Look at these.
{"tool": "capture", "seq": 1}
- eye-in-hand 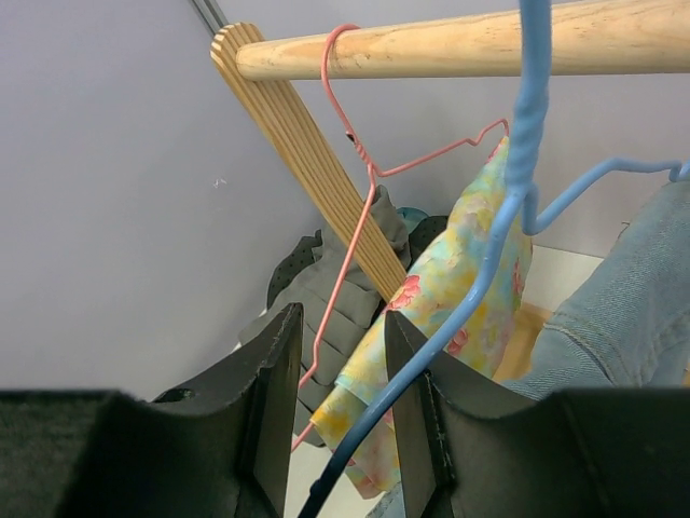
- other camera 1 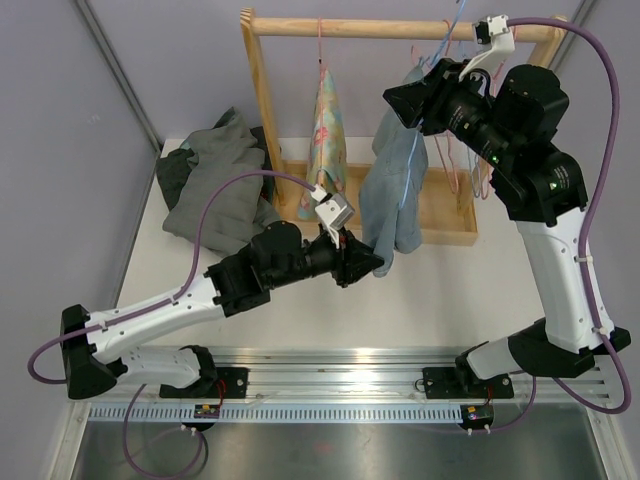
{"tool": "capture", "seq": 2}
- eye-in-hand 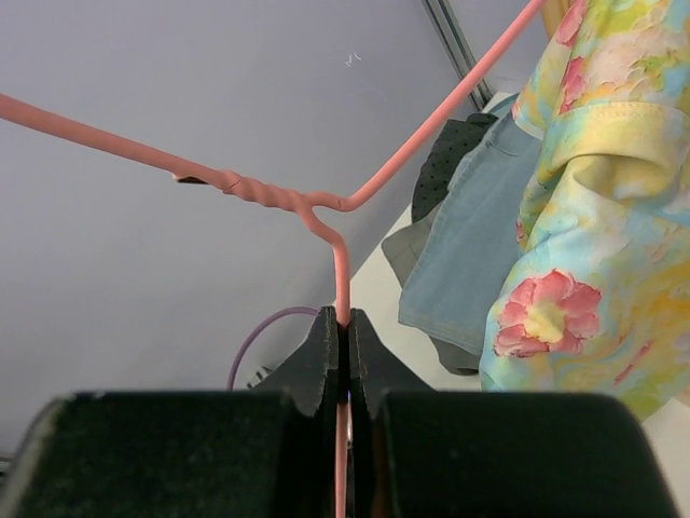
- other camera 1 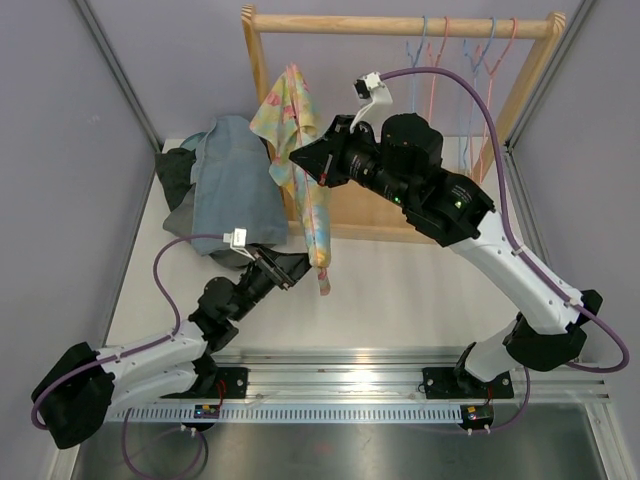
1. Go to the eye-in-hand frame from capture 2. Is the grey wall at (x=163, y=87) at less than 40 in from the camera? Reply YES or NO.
YES.
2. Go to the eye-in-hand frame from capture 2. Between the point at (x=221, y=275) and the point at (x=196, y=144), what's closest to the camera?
point at (x=196, y=144)
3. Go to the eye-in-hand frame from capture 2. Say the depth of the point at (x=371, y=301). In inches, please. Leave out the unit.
30.8
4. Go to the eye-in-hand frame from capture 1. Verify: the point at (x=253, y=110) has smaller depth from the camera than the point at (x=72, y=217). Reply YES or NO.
YES.
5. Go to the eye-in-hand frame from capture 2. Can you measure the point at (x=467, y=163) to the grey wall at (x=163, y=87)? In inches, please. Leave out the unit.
16.9
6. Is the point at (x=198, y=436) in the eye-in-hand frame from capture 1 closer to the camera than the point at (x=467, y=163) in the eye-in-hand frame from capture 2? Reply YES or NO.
YES.
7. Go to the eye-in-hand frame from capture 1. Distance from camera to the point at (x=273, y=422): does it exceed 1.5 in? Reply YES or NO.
YES.
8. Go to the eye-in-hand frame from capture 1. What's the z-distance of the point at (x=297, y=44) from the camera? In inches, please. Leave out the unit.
11.2
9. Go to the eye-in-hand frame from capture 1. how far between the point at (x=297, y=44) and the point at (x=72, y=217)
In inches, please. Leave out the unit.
23.2
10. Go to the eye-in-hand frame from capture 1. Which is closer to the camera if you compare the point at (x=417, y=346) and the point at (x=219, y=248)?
point at (x=417, y=346)
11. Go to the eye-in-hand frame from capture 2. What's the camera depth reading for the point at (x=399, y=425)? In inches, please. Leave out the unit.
1.3
